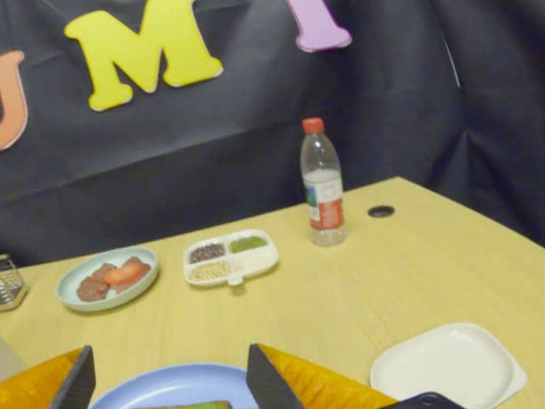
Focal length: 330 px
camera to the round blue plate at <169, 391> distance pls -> The depth of the round blue plate at <169, 391> is 28.3 centimetres.
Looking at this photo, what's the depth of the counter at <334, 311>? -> The counter at <334, 311> lies at roughly 40.2 centimetres from the camera.
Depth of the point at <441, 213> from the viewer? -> The point at <441, 213> is at a depth of 58.2 centimetres.
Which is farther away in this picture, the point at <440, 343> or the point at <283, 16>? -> Seen from the camera, of the point at <440, 343> and the point at <283, 16> the further one is the point at <283, 16>.
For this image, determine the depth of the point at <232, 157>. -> Seen from the camera, the point at <232, 157> lies at a depth of 85.1 centimetres.
